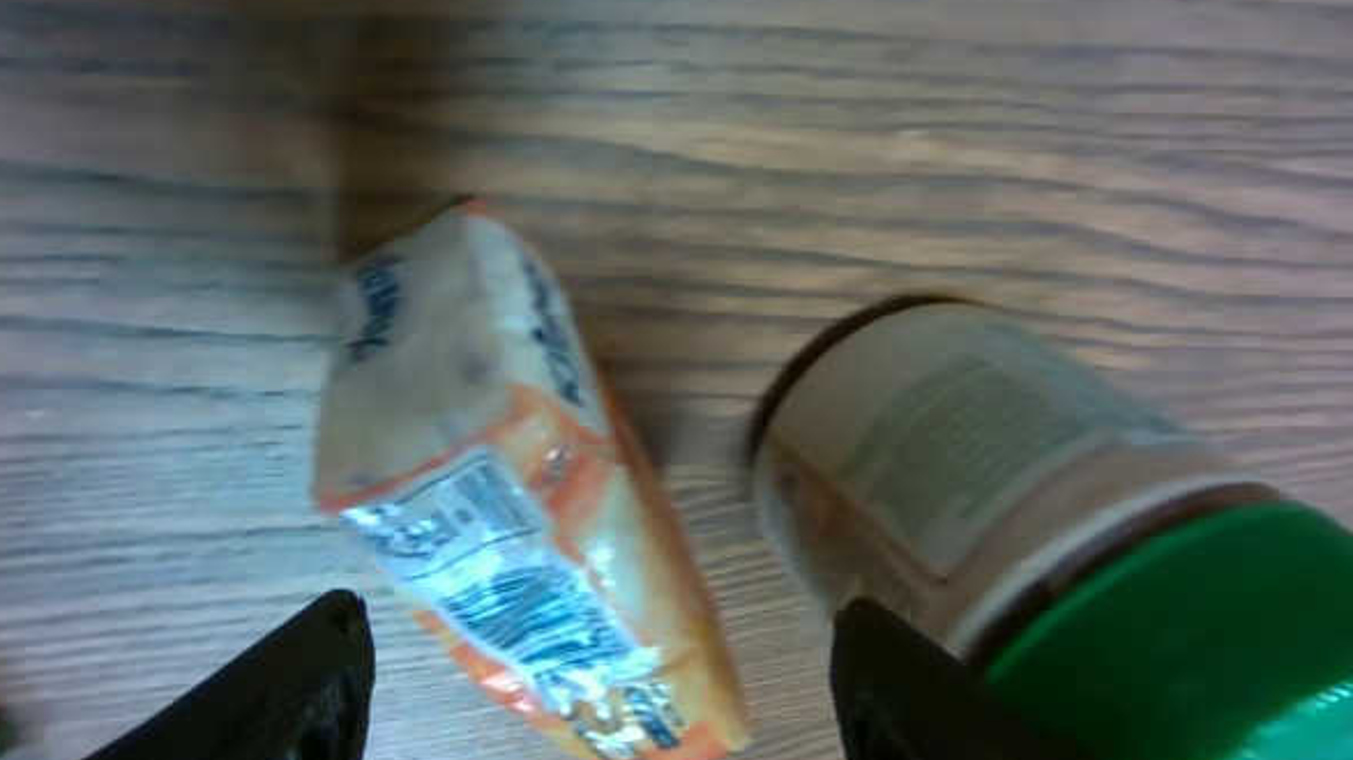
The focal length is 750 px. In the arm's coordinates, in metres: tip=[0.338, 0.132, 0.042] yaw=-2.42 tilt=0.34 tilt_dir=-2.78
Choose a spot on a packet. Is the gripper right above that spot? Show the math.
Packet: pixel (512, 523)
Where the gripper would land: (608, 632)
Gap right in the picture ≈ -0.011 m
Gap up in the picture ≈ 0.023 m
Picture right, in the arm's axes = (cos(yaw), sin(yaw)) = (cos(-2.42), sin(-2.42)) = (-0.751, -0.661)
Picture up, in the arm's axes = (-sin(yaw), cos(yaw)) = (0.661, -0.751)
Move = gap right × picture right + gap up × picture up = -0.011 × (-0.751, -0.661) + 0.023 × (0.661, -0.751) = (0.023, -0.010) m
New position = tip + move = (0.338, 0.132) + (0.023, -0.010) = (0.361, 0.122) m
Distance to move = √(0.023² + (-0.010)²) = 0.025 m
Lined up (within 0.02 m)? 0.025 ≥ 0.02, so no
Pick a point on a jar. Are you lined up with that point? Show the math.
Jar: pixel (1008, 500)
Where the gripper would land: (608, 632)
Gap right in the picture ≈ 0.055 m
Gap up in the picture ≈ 0.010 m
Picture right, in the arm's axes = (cos(yaw), sin(yaw)) = (cos(-2.42), sin(-2.42)) = (-0.751, -0.661)
Picture up, in the arm's axes = (-sin(yaw), cos(yaw)) = (0.661, -0.751)
Move = gap right × picture right + gap up × picture up = 0.055 × (-0.751, -0.661) + 0.010 × (0.661, -0.751) = (-0.035, -0.044) m
New position = tip + move = (0.338, 0.132) + (-0.035, -0.044) = (0.303, 0.088) m
Distance to move = √((-0.035)² + (-0.044)²) = 0.056 m
Lined up (within 0.02 m)? 0.056 ≥ 0.02, so no
